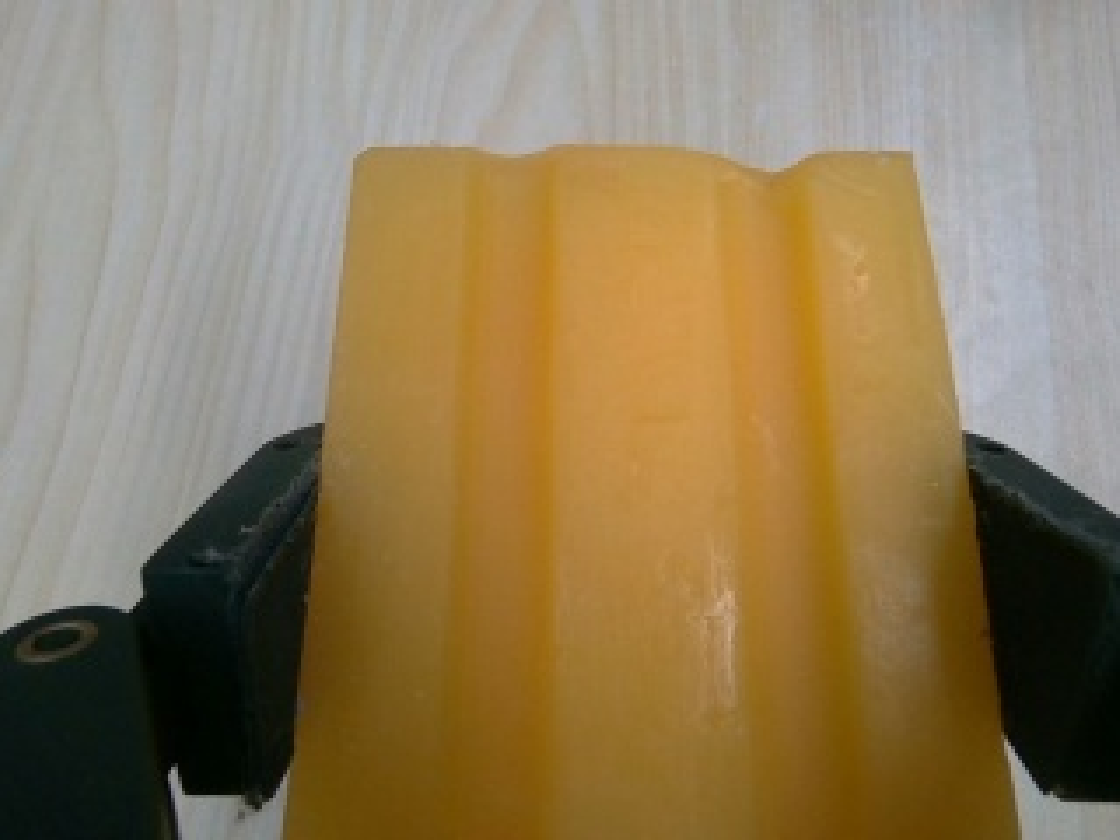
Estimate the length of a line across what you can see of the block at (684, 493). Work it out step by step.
Physical size: about 6.6 cm
Edge pixels: (320, 493), (967, 493)
Apparent size = 967 - 320 = 647 px
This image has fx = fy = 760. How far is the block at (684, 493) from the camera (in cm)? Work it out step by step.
Distance = focal length * physical size / apparent size = 760 * 6.6 / 647 = 7.8 cm
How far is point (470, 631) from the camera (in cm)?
7.4
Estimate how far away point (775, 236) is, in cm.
8.5
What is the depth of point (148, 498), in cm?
19.1
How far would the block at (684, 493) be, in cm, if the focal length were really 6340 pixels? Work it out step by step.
Distance = focal length * physical size / apparent size = 6340 * 6.6 / 647 = 64.7 cm
